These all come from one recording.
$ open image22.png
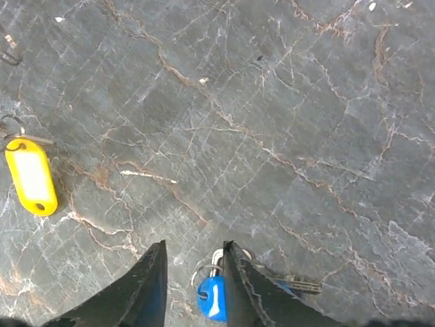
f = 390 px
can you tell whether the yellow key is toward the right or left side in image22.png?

Left.

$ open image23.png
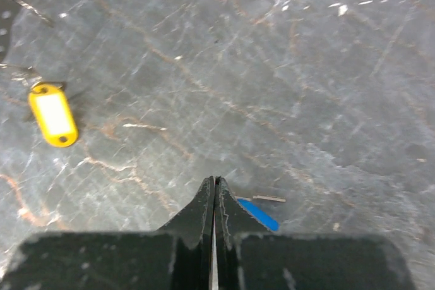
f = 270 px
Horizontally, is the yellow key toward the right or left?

Left.

